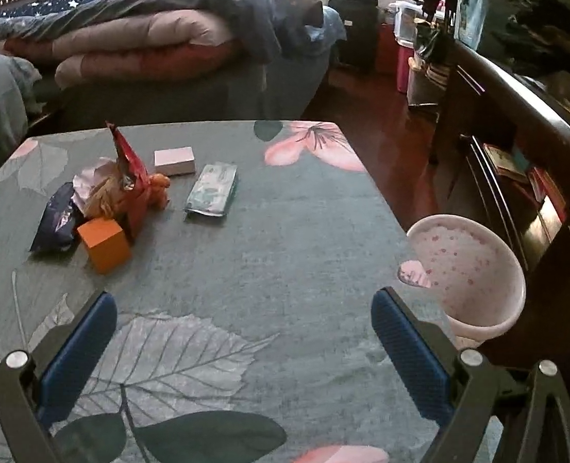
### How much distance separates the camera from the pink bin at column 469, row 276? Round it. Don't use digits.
Fifty centimetres.

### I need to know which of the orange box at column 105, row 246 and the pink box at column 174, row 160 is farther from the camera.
The pink box.

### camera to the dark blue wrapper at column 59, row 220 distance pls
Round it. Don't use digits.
Twenty-seven centimetres.

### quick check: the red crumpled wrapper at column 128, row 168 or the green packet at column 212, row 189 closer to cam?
The red crumpled wrapper.

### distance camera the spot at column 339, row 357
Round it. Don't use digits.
Twenty-two centimetres.

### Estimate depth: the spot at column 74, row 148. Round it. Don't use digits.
Forty centimetres.

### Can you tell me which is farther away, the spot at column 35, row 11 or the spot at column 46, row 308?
The spot at column 35, row 11.

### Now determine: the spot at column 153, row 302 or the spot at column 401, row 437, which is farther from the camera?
The spot at column 153, row 302.

